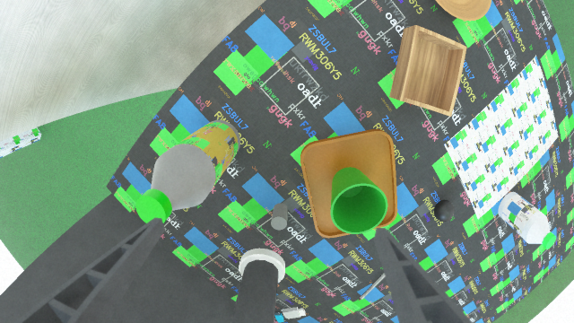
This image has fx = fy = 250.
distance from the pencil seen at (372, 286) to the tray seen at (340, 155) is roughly 31.0cm
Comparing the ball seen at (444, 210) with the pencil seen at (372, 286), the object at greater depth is the pencil.
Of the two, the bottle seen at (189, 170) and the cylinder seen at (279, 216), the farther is the cylinder.
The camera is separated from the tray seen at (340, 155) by 38.6cm.
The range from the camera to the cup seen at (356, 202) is 38.9cm.
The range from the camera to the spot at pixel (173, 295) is 53.8cm.
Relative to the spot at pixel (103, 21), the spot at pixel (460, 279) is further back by 16.6cm.
